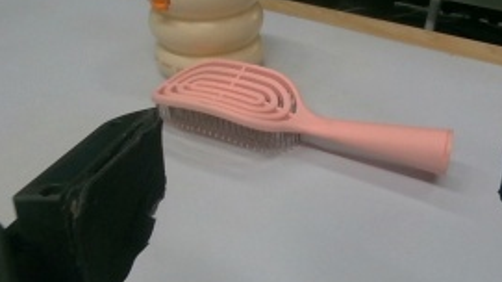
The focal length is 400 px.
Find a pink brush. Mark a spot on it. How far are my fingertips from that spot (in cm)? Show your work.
Where the fingertips would meet: at (323, 132), depth ≈ 11.2 cm
Pink brush: at (228, 99), depth ≈ 29.3 cm
Ahead = object depth − fingertip depth = 29.3 − 11.2 = 18.1 cm
Right of the fingertips ≈ -5.4 cm
Down from the fingertips ≈ -1.4 cm
Total distance = √(ahead² + right² + down²) = √(18.1² + (-5.4)² + (-1.4)²) = 18.9 cm
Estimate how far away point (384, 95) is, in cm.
36.1
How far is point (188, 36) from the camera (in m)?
0.334
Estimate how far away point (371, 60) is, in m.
0.416
